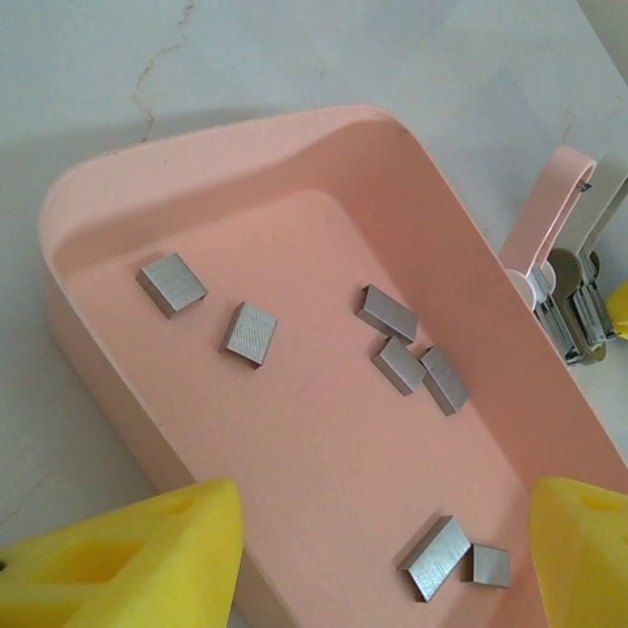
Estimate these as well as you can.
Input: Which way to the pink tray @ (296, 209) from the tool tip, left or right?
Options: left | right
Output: left
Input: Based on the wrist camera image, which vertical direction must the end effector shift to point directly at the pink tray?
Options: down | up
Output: up
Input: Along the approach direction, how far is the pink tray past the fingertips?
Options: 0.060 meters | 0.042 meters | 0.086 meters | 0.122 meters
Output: 0.122 meters
